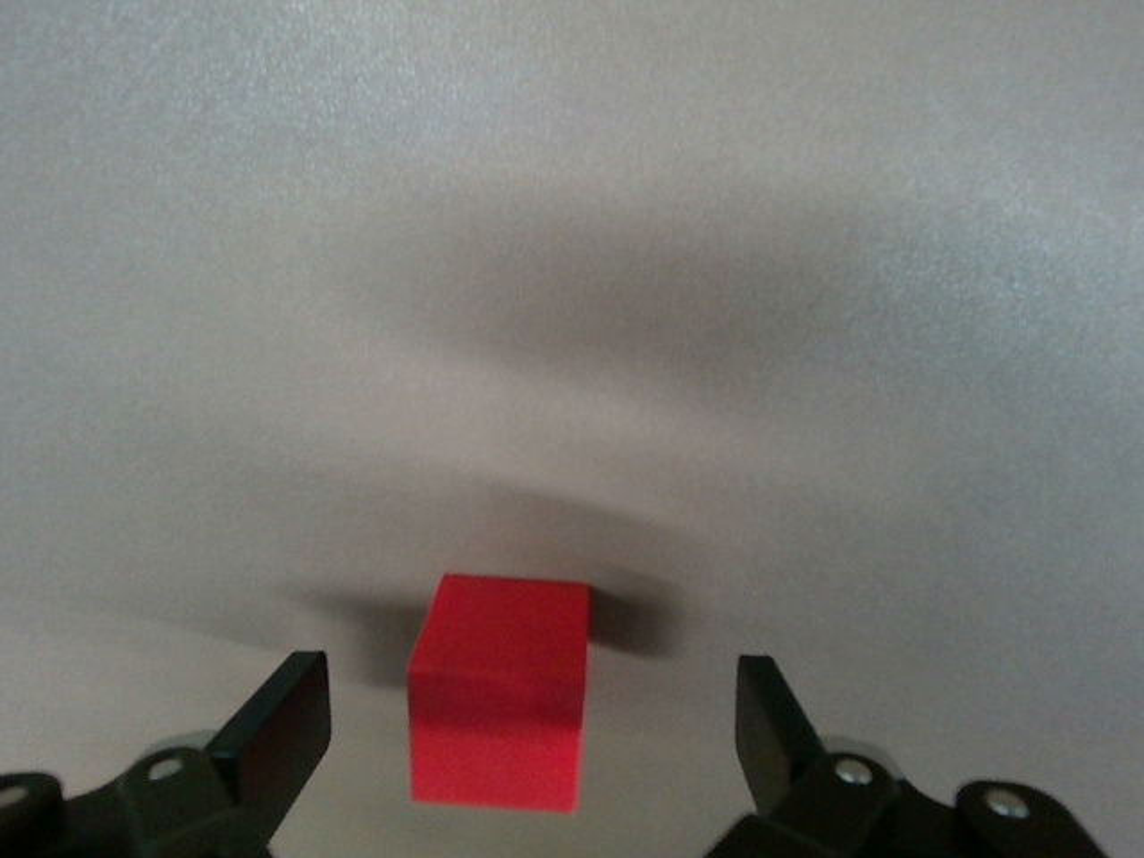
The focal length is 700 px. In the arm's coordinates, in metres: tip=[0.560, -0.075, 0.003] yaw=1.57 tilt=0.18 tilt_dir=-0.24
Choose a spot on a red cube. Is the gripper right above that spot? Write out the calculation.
Red cube: at (497, 665)
Going straight down, the gripper lands at: (533, 698)
Gap right in the picture ≈ -0.003 m
Gap up in the picture ≈ 0.027 m
Picture right, in the arm's axes = (cos(yaw), sin(yaw)) = (cos(1.57), sin(1.57)) = (0.001, 1.000)
Picture up, in the arm's axes = (-sin(yaw), cos(yaw)) = (-1.000, 0.001)
Move = gap right × picture right + gap up × picture up = -0.003 × (0.001, 1.000) + 0.027 × (-1.000, 0.001) = (-0.027, -0.003) m
Target = tip + move = (0.560, -0.075) + (-0.027, -0.003) = (0.533, -0.078) m
Distance to move = √((-0.027)² + (-0.003)²) = 0.027 m
Lined up (within 0.02 m)? 0.027 ≥ 0.02, so no
